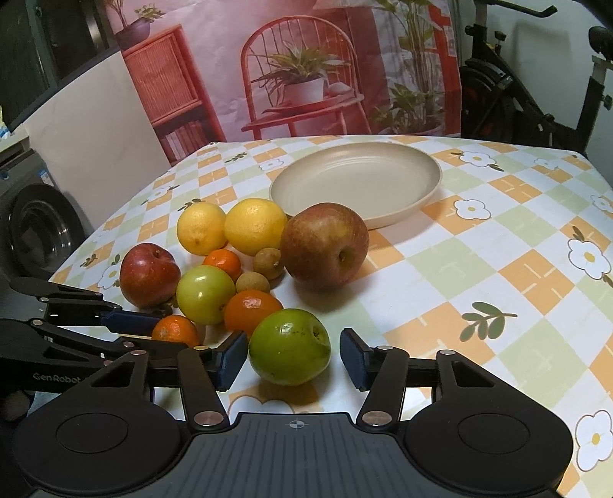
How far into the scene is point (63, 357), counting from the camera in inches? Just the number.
4.3
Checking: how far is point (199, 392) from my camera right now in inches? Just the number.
2.7
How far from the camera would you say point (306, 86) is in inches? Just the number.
33.1
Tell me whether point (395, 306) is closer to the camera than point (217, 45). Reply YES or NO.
YES
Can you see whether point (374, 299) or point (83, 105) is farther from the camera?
point (83, 105)
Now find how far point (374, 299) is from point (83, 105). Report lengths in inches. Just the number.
54.8
